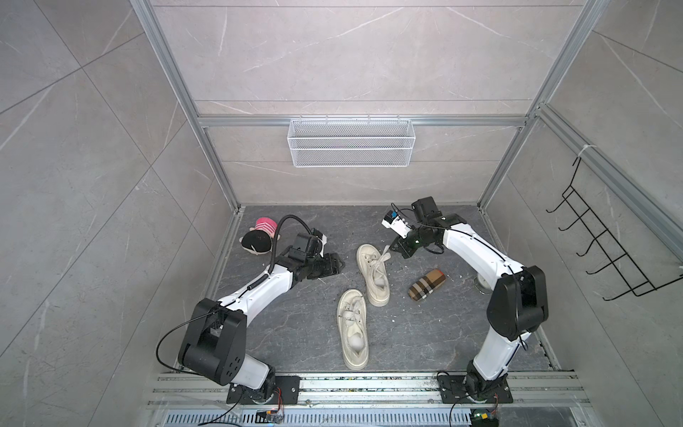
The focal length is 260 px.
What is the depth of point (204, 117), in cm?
92.7
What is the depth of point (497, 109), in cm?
92.3
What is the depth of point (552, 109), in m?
0.855
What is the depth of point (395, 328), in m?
0.871
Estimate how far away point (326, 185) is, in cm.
119.2
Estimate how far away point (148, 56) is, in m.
0.736
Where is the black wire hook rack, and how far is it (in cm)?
(639, 284), 59.3 cm
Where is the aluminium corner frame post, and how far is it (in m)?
(591, 9), 0.693 m
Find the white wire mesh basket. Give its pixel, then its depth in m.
(308, 147), 0.956 m
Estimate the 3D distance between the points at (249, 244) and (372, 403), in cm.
67.4
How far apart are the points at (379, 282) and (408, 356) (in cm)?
24.8
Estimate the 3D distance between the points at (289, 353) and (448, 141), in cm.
96.2
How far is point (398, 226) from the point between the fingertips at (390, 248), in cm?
11.2
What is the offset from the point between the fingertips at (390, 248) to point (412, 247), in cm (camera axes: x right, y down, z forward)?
5.4, -1.1, -9.8
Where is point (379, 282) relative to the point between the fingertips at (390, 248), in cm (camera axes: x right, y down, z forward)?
-3.3, 12.3, 2.9
